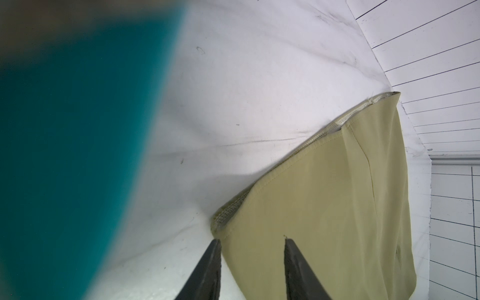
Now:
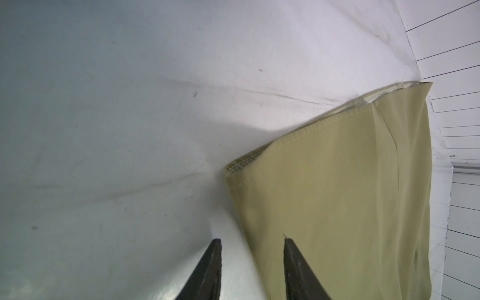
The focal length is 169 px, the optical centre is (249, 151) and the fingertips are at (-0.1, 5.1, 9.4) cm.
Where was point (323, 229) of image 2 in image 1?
[307, 247]
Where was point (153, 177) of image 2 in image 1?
[151, 239]
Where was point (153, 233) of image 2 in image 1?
[156, 285]
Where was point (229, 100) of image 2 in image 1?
[211, 157]
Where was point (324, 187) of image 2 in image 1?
[304, 210]
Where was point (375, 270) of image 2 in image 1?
[359, 273]
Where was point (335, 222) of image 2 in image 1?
[317, 238]
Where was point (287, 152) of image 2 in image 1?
[267, 188]
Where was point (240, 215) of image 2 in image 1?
[228, 259]
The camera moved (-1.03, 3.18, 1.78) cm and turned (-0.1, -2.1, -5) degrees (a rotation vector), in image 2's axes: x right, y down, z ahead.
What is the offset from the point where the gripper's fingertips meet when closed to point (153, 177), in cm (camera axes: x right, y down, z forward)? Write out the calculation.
Match in image 1: (151, 239)
Lens distortion: small, but non-square pixels can throw off triangulation
Depth ≈ 8.5 cm
Right of the camera = (x − centre x) × depth / focal length = (153 − 249) × 8.5 / 169 = -4.8 cm
Down from the camera = (y − centre y) × depth / focal length = (177 − 151) × 8.5 / 169 = 1.3 cm
From the fingertips = (right, down, depth) − fingertips = (-4.8, 1.3, 8.5) − (-0.1, 5.1, 9.4) = (-4.7, -3.8, -0.9) cm
Between the fingers? no
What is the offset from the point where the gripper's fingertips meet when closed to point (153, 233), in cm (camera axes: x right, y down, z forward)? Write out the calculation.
Match in image 1: (156, 285)
Lens distortion: small, but non-square pixels can throw off triangulation
Depth ≈ 8.7 cm
Right of the camera ≈ -4.9 cm
Down from the camera ≈ 4.0 cm
From the fingertips = (right, down, depth) − fingertips = (-4.9, 4.0, 8.7) − (-0.1, 5.1, 9.4) = (-4.8, -1.1, -0.7) cm
Between the fingers? maybe
